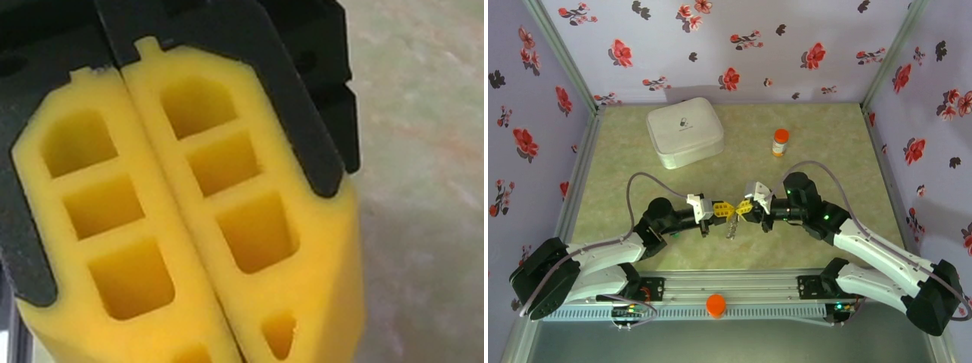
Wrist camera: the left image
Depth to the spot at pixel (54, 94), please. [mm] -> 112
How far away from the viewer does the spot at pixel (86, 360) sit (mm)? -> 91
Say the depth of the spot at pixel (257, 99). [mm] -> 109
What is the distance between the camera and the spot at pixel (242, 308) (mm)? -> 91
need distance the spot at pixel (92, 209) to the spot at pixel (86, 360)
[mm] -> 23
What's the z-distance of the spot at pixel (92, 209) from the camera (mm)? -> 103
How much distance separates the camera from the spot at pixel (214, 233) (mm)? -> 97
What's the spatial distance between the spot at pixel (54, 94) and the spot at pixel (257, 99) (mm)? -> 33
